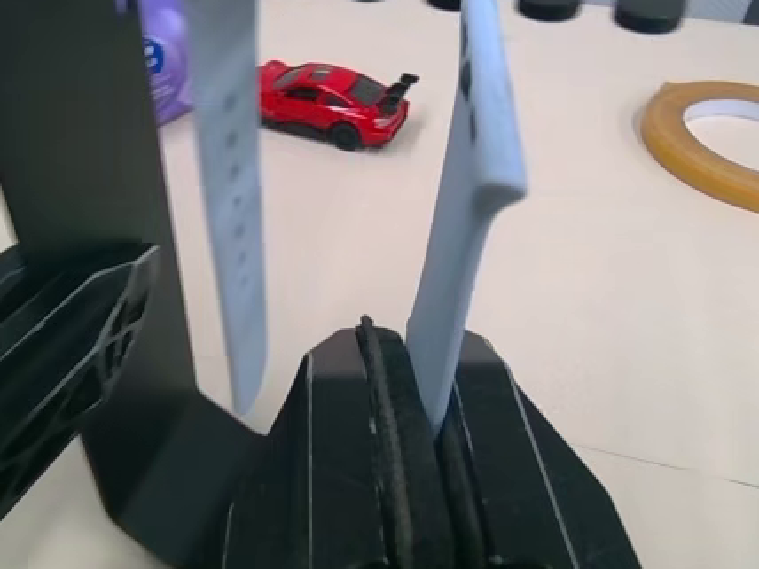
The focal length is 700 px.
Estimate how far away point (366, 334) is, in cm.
8.0
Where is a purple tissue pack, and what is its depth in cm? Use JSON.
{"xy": [167, 39], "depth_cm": 33.4}
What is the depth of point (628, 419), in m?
0.239
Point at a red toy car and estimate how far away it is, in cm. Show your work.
Location: (321, 101)
Endpoints: (330, 140), (339, 68)
Size in pixels = √((339 - 330)² + (140 - 68)²) = 73 px
Real size ≈ 3.9 cm
Distance = focal length · real size / size in pixels = 700 · 3.9 / 73 = 37.4 cm
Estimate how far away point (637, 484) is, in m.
0.220
